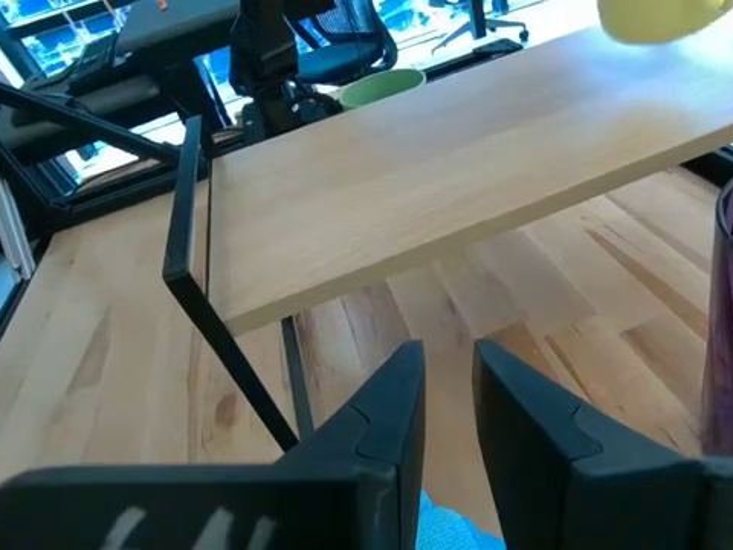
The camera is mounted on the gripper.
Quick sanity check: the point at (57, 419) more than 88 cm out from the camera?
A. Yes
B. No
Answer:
B
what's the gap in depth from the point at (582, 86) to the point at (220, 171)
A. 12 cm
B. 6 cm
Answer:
B
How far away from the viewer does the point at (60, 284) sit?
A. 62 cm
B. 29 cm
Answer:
A
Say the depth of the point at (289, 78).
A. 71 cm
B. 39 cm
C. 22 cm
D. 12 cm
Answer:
A
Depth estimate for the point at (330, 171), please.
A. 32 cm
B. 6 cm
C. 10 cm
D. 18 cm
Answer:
A
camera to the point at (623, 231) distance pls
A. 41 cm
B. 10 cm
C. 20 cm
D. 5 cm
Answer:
A
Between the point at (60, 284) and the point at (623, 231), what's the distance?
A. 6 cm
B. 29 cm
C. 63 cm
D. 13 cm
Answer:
C
